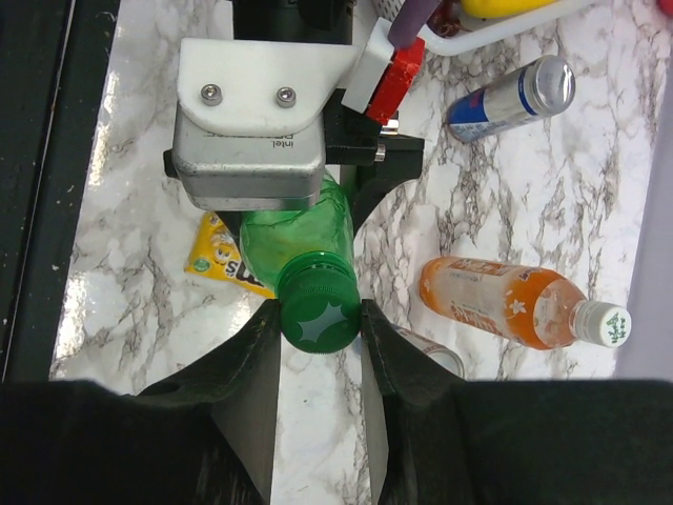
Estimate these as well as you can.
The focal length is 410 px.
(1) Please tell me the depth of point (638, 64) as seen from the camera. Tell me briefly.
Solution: That's 58.3 centimetres.
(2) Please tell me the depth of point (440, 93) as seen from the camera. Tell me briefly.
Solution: That's 47.8 centimetres.
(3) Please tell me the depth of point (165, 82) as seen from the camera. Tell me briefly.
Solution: That's 38.2 centimetres.
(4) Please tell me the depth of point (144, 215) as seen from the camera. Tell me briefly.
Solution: That's 38.2 centimetres.
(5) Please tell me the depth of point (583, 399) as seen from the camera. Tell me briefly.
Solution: That's 3.3 centimetres.
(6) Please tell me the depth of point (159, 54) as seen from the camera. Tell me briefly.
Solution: That's 37.9 centimetres.
